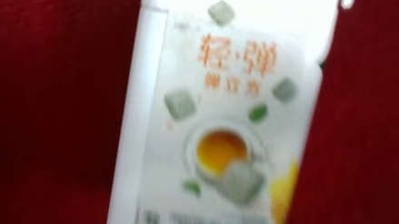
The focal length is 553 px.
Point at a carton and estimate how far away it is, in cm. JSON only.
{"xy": [224, 121], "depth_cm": 12.2}
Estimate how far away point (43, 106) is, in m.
0.165
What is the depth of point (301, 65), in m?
0.118
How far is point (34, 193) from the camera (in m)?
0.172
